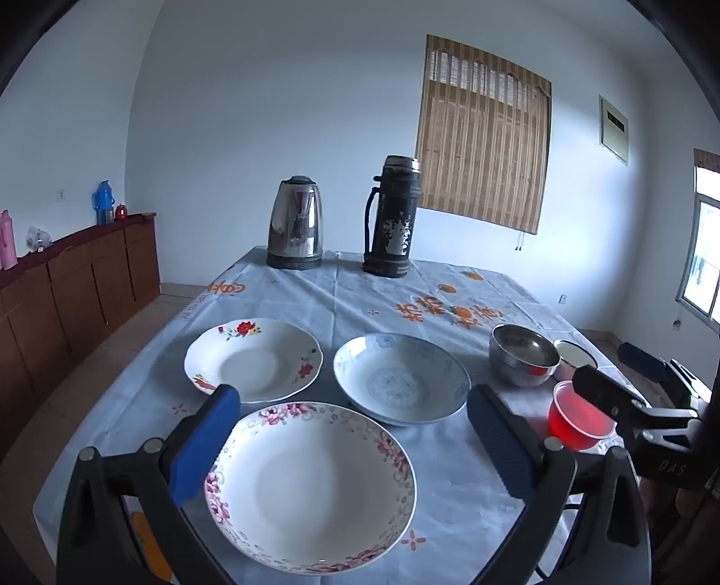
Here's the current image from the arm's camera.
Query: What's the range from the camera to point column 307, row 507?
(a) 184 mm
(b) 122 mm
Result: (a) 184 mm
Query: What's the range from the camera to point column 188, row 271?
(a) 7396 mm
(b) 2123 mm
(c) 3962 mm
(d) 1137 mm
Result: (b) 2123 mm
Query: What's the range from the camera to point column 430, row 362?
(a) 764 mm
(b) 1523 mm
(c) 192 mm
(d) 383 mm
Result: (d) 383 mm
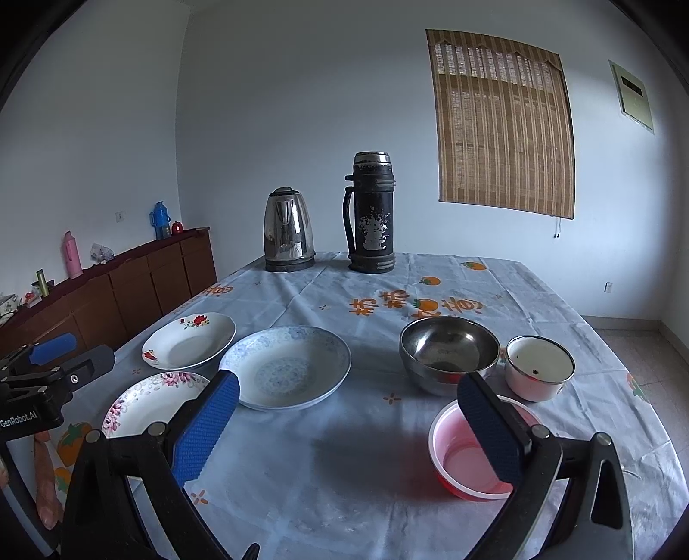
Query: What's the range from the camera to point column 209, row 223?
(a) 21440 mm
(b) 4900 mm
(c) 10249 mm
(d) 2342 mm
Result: (d) 2342 mm
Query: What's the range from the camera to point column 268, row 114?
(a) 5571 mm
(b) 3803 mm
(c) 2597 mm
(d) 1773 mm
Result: (d) 1773 mm
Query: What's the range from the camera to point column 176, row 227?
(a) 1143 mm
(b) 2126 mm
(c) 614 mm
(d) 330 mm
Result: (b) 2126 mm
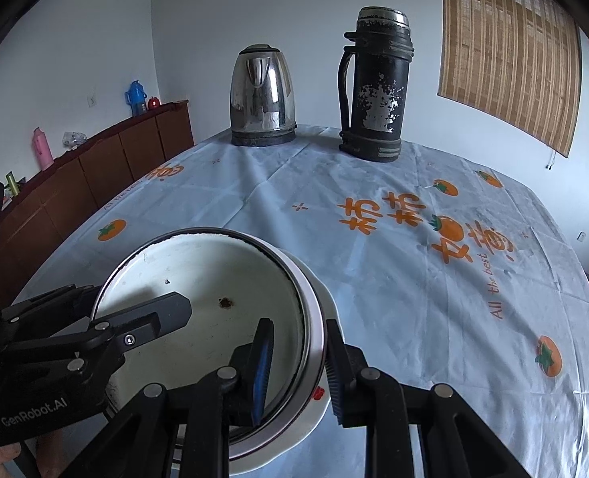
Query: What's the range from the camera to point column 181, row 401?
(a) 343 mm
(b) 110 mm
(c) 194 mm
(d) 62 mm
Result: (d) 62 mm
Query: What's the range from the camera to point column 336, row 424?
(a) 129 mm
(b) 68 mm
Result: (a) 129 mm
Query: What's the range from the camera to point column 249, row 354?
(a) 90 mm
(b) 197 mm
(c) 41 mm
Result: (a) 90 mm
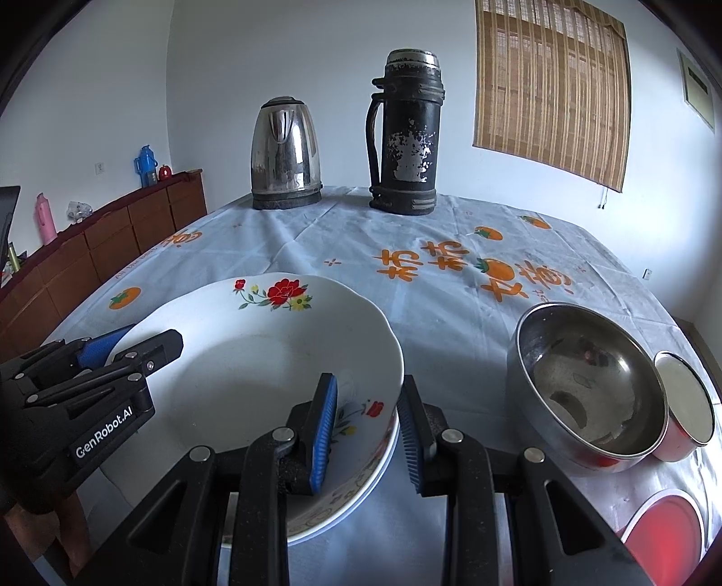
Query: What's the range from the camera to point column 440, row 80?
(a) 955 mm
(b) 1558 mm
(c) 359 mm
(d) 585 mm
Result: (c) 359 mm
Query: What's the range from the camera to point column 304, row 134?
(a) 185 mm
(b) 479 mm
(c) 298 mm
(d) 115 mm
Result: (b) 479 mm
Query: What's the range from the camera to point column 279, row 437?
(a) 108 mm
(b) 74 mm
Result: (b) 74 mm
